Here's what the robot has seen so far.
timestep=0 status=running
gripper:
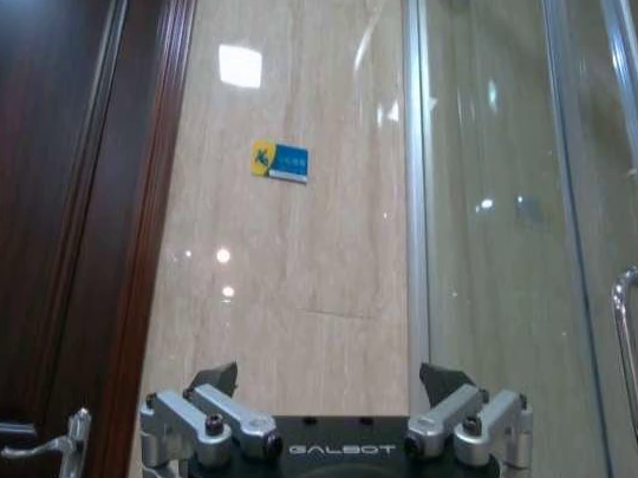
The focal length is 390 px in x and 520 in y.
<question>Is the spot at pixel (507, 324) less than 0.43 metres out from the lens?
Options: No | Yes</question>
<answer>No</answer>
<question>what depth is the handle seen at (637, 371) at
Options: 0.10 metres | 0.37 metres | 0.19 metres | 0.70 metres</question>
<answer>0.37 metres</answer>
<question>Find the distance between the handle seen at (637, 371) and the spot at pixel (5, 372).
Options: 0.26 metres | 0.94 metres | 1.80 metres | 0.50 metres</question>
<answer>0.94 metres</answer>
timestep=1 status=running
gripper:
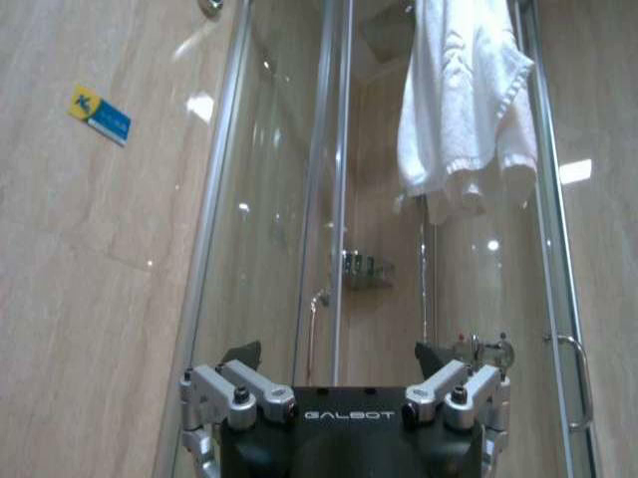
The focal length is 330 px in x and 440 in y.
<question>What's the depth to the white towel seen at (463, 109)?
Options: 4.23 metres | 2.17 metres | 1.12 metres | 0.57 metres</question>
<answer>0.57 metres</answer>
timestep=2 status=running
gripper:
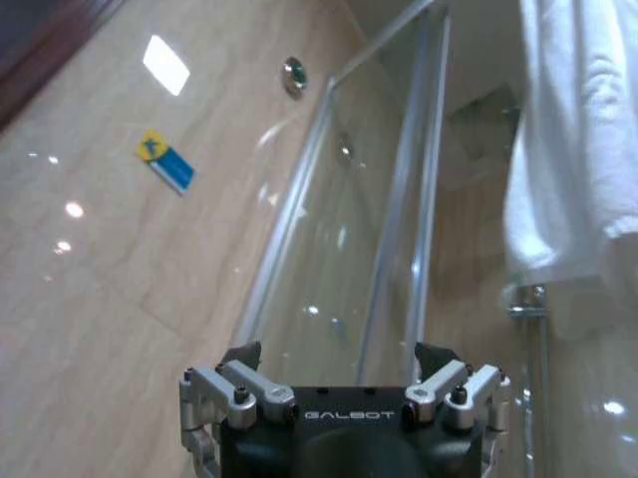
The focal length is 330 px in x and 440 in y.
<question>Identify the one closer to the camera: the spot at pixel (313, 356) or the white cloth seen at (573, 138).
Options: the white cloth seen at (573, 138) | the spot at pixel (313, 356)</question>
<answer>the white cloth seen at (573, 138)</answer>
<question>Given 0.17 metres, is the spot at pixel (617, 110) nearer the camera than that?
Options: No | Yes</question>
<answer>No</answer>
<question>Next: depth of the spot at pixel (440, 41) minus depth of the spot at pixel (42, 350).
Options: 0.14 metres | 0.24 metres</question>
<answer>0.24 metres</answer>
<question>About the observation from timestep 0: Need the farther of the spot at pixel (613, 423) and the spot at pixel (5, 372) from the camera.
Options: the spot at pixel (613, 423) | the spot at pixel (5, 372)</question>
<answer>the spot at pixel (5, 372)</answer>
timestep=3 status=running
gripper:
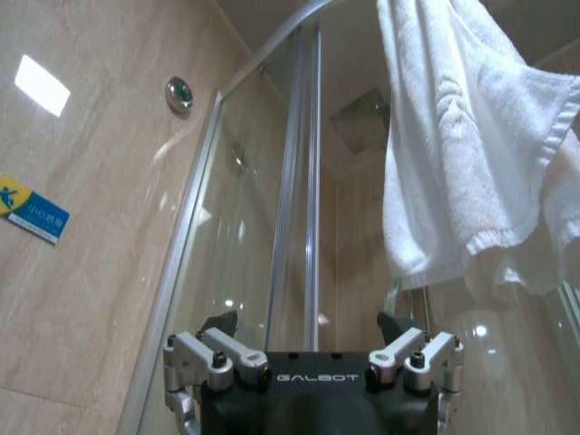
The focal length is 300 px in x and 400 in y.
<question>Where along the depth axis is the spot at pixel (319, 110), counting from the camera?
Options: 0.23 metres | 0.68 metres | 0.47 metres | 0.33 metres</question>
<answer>0.68 metres</answer>
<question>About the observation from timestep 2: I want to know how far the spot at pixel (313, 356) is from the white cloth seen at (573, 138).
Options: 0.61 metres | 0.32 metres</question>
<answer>0.61 metres</answer>
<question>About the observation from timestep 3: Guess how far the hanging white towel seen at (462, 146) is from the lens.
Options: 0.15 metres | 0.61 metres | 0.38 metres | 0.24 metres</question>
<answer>0.38 metres</answer>
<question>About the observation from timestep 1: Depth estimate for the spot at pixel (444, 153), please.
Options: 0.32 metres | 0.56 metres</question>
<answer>0.56 metres</answer>
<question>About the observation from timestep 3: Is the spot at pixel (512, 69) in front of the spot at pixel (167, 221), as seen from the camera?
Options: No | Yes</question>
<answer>Yes</answer>
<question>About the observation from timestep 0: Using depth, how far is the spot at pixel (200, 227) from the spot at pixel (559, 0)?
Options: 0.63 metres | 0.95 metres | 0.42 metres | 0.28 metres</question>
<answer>0.63 metres</answer>
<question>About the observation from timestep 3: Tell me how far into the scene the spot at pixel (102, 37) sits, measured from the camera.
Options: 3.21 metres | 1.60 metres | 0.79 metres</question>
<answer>0.79 metres</answer>
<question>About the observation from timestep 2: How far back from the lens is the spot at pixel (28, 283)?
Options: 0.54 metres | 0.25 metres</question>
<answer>0.54 metres</answer>
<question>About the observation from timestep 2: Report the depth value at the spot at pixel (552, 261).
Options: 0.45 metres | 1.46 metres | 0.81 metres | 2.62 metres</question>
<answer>0.45 metres</answer>
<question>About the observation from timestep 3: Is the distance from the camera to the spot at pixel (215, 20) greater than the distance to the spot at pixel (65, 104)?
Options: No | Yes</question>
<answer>Yes</answer>
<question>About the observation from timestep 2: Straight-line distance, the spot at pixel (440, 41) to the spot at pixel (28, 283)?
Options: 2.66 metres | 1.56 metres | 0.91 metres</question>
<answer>0.91 metres</answer>
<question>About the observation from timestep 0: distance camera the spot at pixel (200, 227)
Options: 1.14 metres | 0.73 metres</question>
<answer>0.73 metres</answer>
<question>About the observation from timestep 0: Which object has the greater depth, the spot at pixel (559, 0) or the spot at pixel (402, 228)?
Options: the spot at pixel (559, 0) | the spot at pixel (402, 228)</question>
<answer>the spot at pixel (402, 228)</answer>
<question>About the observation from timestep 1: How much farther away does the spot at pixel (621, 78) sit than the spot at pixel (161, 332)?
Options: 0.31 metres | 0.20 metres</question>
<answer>0.31 metres</answer>
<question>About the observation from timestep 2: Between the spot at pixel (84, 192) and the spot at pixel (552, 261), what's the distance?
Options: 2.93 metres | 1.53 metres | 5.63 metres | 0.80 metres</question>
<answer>0.80 metres</answer>
